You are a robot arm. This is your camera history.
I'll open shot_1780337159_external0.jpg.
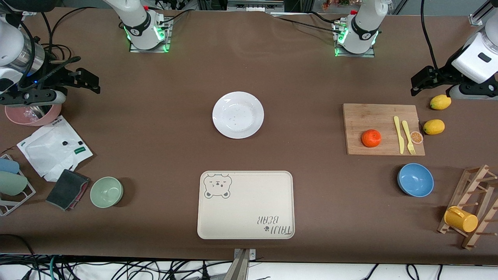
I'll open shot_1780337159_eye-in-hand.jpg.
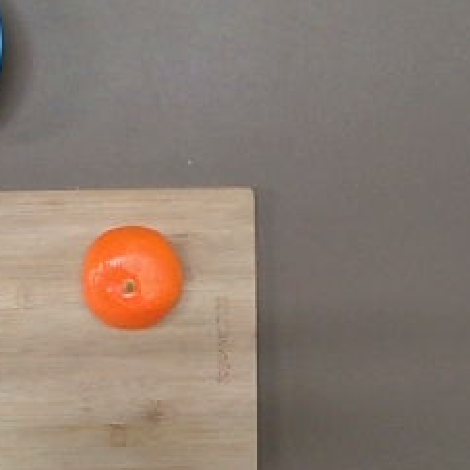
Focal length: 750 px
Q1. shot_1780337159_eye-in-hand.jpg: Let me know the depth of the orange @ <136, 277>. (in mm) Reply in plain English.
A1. The camera is separated from the orange @ <136, 277> by 527 mm.

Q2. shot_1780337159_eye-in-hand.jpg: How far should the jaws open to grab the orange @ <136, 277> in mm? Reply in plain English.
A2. The real width of the orange @ <136, 277> is roughly 73 mm.

